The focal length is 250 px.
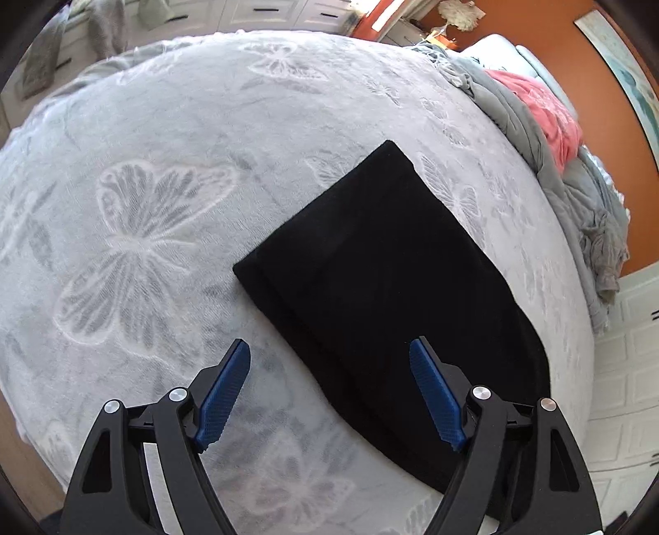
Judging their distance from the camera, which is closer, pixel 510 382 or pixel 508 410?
pixel 508 410

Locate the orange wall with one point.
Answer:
[601,86]

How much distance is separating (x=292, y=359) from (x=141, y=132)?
190mm

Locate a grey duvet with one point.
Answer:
[531, 136]

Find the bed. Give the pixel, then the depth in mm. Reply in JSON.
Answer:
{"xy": [164, 173], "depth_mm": 127}

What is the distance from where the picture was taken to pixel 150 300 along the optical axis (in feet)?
0.356

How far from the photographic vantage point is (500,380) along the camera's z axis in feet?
0.708

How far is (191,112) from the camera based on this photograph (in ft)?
0.473

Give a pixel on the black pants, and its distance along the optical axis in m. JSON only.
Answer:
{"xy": [379, 288], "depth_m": 0.174}

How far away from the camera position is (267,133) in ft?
0.557

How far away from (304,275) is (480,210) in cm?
28.0

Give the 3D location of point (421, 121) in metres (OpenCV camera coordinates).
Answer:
(0.131, -0.224, 0.303)

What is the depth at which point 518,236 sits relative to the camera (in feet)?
1.188

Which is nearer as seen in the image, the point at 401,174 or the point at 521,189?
the point at 401,174

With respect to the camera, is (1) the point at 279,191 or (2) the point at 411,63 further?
(2) the point at 411,63

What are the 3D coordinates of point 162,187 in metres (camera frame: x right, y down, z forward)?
(-0.103, -0.054, 0.125)

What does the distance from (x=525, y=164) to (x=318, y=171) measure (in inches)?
37.73

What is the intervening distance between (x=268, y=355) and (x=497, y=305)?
24.4 centimetres

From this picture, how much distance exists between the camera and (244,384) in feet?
0.394

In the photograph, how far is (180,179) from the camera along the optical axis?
0.131m

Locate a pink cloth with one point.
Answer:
[547, 110]

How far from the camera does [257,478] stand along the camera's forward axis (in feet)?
0.343
